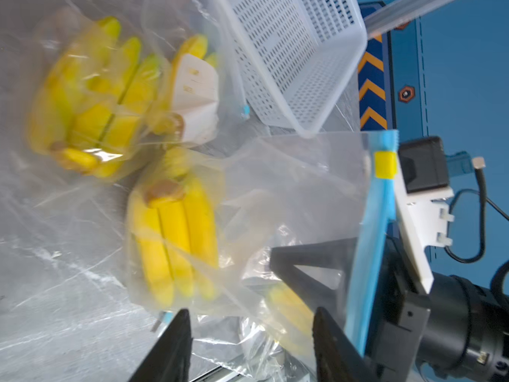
Operator: Are your fingers closer to the white card near <195, 92> or the yellow slider near <384, 164>?
Robot: yellow slider
